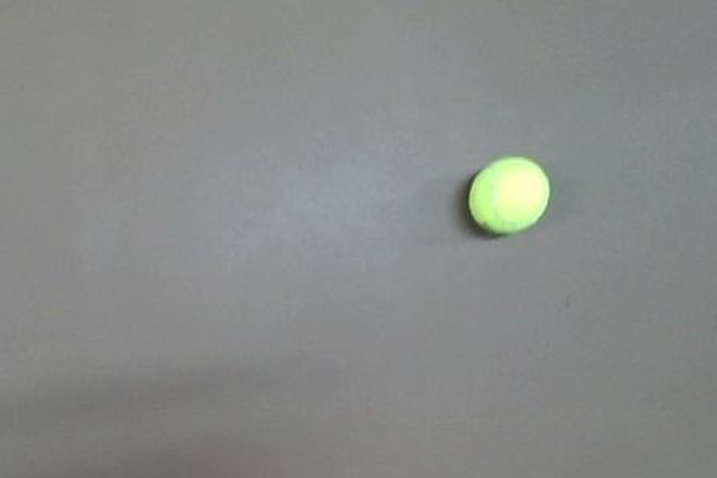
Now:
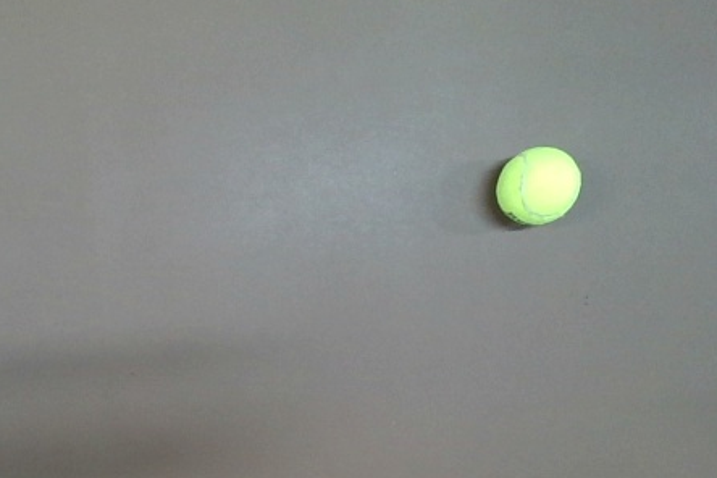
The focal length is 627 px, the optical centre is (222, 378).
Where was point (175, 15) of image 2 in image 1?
[147, 60]
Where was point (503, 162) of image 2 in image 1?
[472, 175]
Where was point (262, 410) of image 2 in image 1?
[259, 432]
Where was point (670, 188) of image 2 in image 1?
[638, 188]
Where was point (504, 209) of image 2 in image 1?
[478, 220]
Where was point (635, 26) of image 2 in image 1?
[587, 39]
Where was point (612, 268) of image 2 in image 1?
[590, 269]
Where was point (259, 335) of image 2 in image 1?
[250, 358]
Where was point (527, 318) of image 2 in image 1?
[511, 324]
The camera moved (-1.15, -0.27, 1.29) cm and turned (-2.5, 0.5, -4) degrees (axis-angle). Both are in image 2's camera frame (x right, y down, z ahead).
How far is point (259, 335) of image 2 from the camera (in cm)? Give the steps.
Same point in image 1: (250, 358)
Lens distortion: small
With the camera's turn undone = (250, 358) rotated by (2.5, -0.5, 4) degrees = (247, 332)
Parallax in x = 247 - 259 = -12 px
Pixels from centre = 247 - 222 = 25 px
Depth = (focal length × move right - pixels from centre × move ahead) / parallax = (627 × (-1.15) - 25 × 1.29) / (-12) = (-721.05 - 32.25) / (-12) = -753.3 / (-12) = 62.8 cm
